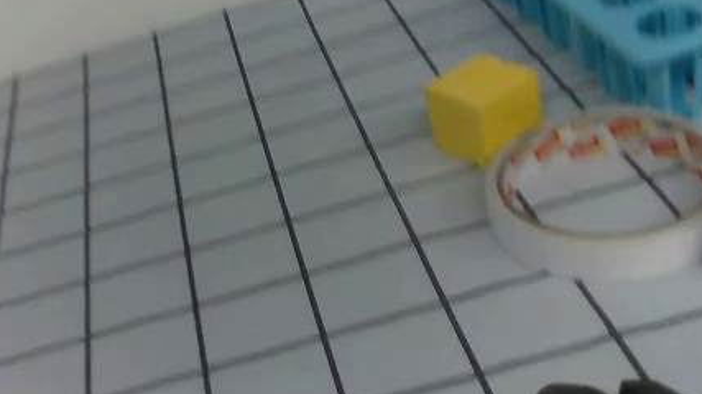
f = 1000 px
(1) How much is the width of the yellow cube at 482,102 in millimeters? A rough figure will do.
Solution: about 55 mm
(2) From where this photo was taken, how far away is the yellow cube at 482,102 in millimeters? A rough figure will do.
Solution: about 443 mm
